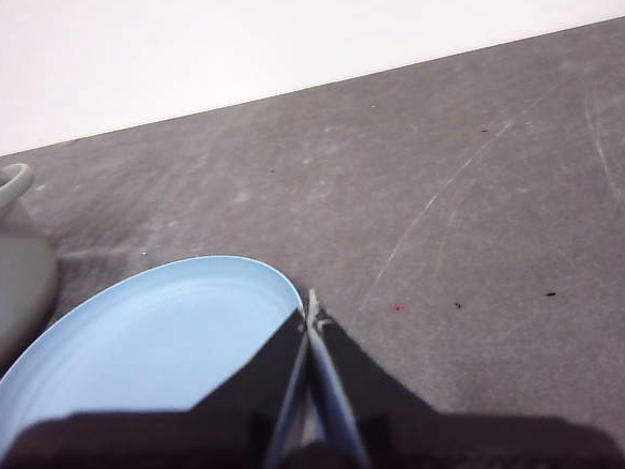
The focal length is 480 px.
Q: Could you check which is nearer to the camera, the spot at pixel (354, 257) or the spot at pixel (55, 14)?
A: the spot at pixel (354, 257)
Q: Tell me the distance from the viewpoint to the spot at pixel (9, 391). Roughly is fine.
A: 30 cm
Q: what depth is the spot at pixel (616, 13) at
Roughly is fine.
A: 68 cm
Q: Of the spot at pixel (78, 167) and the spot at pixel (446, 300), which is a longer way from the camera?
A: the spot at pixel (78, 167)
Q: If I'm looking through this camera, how far away is the spot at pixel (340, 269)? Roughly is fine.
A: 36 cm
